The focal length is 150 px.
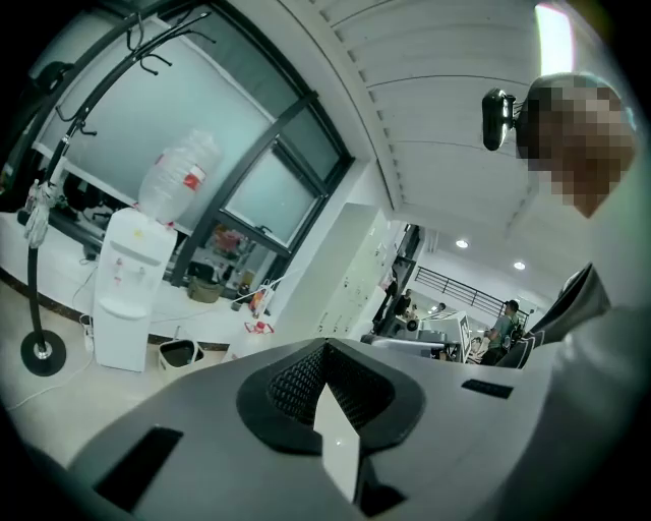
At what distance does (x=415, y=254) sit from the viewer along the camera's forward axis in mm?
4621

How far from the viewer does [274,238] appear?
1481 mm

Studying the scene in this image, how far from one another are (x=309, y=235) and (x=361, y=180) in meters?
0.923

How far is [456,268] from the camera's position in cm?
441.0

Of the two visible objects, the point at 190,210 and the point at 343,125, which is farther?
the point at 343,125

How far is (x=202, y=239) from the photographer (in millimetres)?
1191

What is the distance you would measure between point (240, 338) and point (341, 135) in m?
2.359

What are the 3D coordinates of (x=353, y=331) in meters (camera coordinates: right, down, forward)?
(0.369, 0.898, 1.891)

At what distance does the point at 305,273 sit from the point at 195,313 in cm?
98.9

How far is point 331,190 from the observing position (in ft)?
5.783

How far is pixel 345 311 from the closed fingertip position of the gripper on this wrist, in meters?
1.504

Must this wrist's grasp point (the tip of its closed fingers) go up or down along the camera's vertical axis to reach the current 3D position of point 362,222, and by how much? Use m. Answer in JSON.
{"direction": "up", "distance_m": 0.433}

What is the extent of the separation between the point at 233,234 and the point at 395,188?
2.416 metres

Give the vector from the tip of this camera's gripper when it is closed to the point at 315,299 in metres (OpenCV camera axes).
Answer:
(-0.091, 0.272, 1.213)

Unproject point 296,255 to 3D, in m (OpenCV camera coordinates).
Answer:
(-0.313, -0.074, 1.649)

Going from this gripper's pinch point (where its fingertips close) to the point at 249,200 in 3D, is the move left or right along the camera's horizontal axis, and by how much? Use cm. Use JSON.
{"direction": "left", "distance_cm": 66.6}

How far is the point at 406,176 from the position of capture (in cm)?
203.1

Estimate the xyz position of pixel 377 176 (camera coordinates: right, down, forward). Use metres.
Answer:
(0.737, -1.210, 1.921)

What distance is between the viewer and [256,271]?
1.726 meters

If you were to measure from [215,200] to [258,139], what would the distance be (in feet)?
2.039

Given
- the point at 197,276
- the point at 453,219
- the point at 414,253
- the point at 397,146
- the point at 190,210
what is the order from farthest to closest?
the point at 414,253 > the point at 453,219 > the point at 397,146 > the point at 197,276 > the point at 190,210

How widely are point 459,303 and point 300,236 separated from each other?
557.6 centimetres

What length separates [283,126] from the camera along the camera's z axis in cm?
108.6

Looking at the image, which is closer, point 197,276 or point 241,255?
point 197,276

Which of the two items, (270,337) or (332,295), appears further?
(332,295)

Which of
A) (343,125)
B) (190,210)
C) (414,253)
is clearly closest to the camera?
(190,210)

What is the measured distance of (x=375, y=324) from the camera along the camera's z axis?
8.880ft
